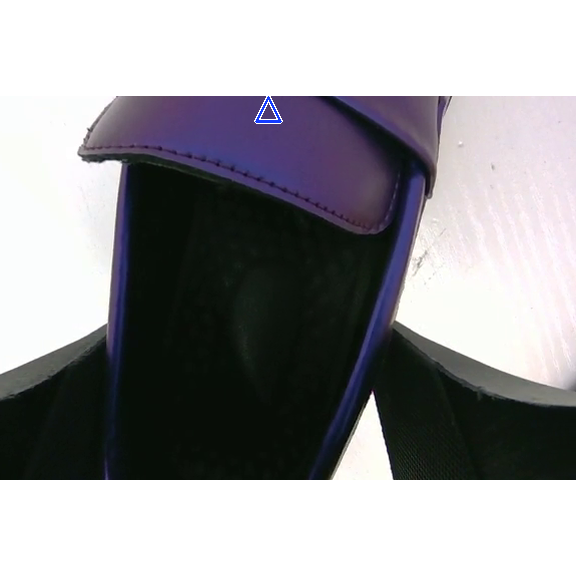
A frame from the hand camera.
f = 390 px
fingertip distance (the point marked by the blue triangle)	8.8 cm
